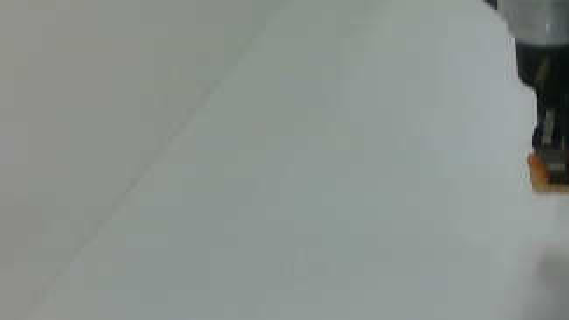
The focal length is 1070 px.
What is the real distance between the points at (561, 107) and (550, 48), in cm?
5.7
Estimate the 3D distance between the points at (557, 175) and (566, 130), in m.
0.057
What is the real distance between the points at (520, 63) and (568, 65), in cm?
4.7
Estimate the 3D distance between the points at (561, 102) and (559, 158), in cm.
6.6
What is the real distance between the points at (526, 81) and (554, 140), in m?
0.063
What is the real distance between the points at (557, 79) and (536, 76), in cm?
2.0
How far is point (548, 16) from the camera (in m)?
0.944
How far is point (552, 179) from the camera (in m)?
1.089
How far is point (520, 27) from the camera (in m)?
0.969
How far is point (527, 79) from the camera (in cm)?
101.0
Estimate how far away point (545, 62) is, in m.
0.984
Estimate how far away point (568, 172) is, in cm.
108.4
